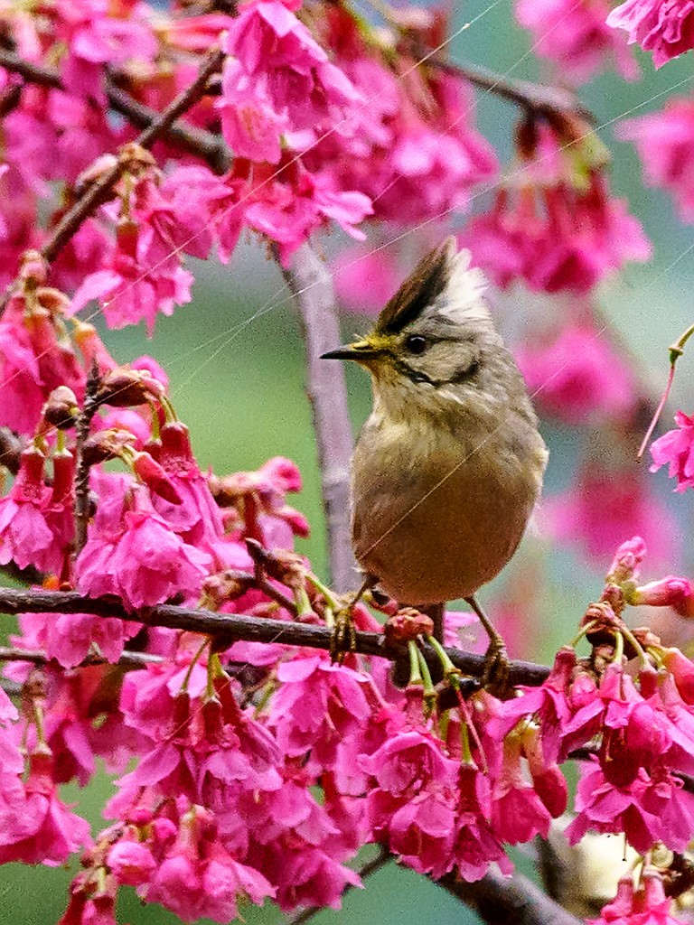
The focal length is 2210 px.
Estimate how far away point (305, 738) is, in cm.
48.9
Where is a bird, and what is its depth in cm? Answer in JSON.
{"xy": [441, 443], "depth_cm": 52.8}
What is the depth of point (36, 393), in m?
0.531
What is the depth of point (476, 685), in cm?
49.0
